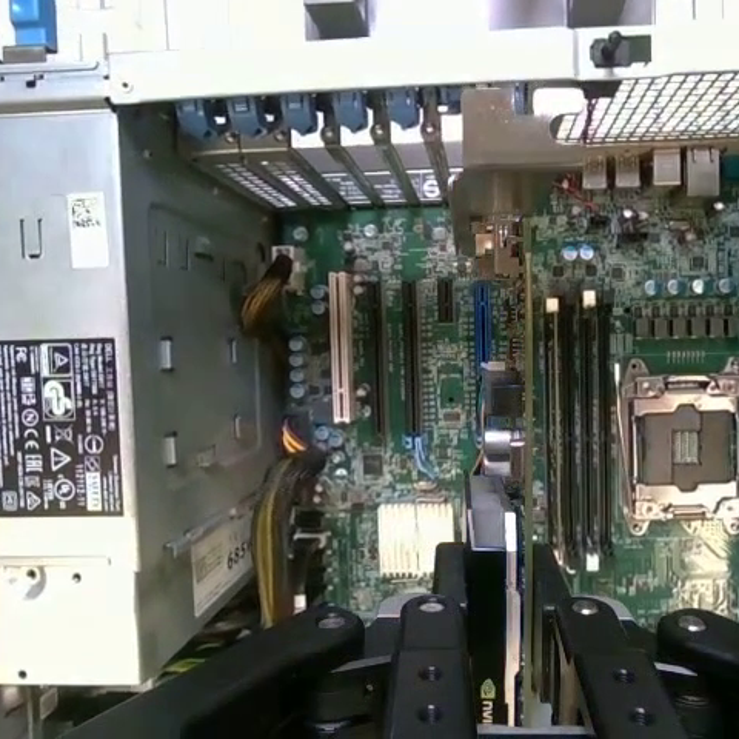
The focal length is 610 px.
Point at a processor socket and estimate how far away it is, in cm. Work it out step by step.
Pixel: (685, 424)
Edges: (685, 376), (685, 519)
Size in pixels = 519 − 376 = 143 px
Real size ≈ 8.2 cm
Distance from the camera = focal length × real size ÷ size in pixels = 610 × 8.2 ÷ 143 = 35.0 cm
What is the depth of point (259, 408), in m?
0.333
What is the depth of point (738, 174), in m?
0.334
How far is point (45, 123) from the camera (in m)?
0.210
